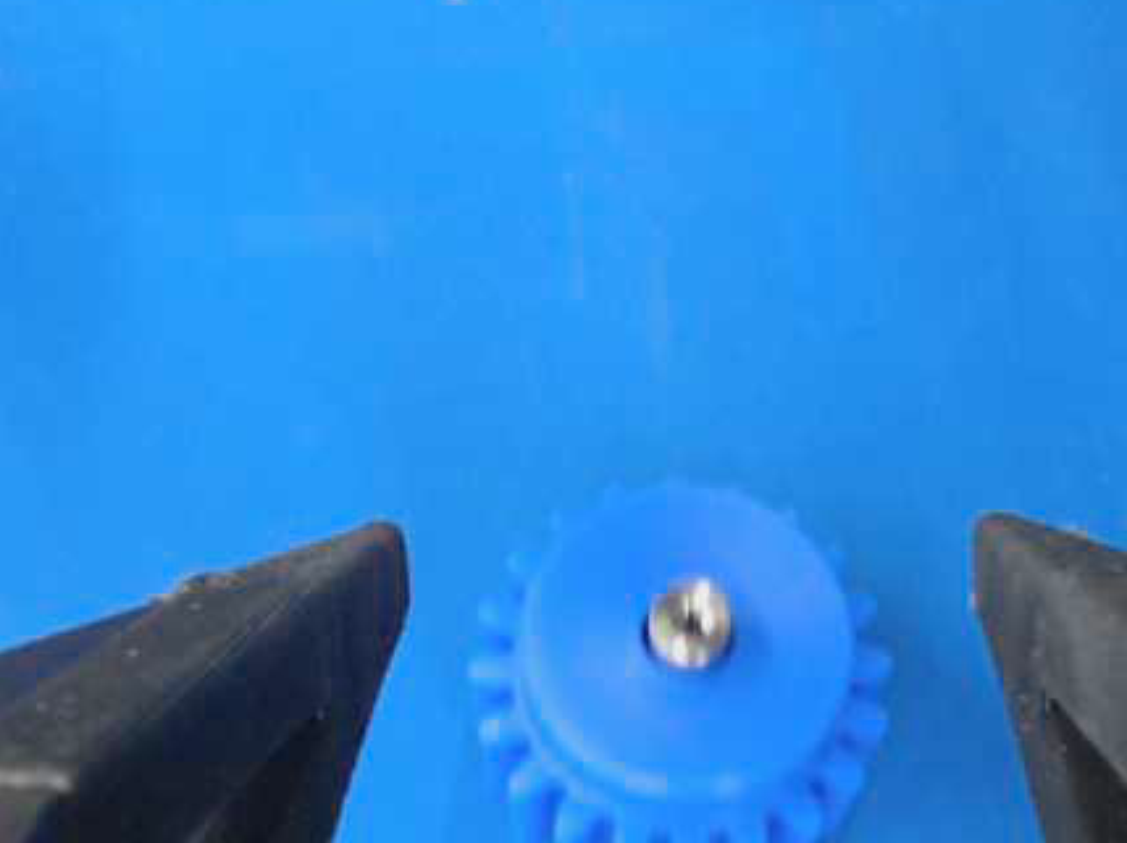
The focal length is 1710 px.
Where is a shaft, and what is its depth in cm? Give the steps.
Location: (689, 621)
Edge pixels: (661, 654), (720, 595)
Size in the image = √((720 − 661)² + (654 − 595)²) = 83 px
Actual size ≈ 1.2 cm
Distance = focal length × actual size / size in the image = 1710 × 1.2 / 83 = 24.7 cm
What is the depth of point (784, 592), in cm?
24.7
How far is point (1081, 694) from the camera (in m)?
0.125
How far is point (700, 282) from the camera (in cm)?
31.7
